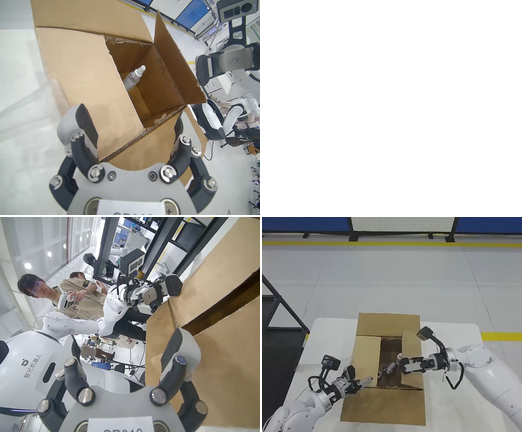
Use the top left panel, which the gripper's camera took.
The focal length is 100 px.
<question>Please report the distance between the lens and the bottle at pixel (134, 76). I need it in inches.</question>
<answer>11.1 in</answer>
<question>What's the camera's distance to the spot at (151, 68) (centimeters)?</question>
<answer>34.7 cm</answer>
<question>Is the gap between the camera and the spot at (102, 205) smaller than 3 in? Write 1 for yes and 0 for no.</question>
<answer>1</answer>
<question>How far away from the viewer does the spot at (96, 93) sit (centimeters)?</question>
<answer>15.7 cm</answer>
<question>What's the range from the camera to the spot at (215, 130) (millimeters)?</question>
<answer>1460 mm</answer>
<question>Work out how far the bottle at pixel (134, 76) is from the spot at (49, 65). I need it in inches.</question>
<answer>7.8 in</answer>
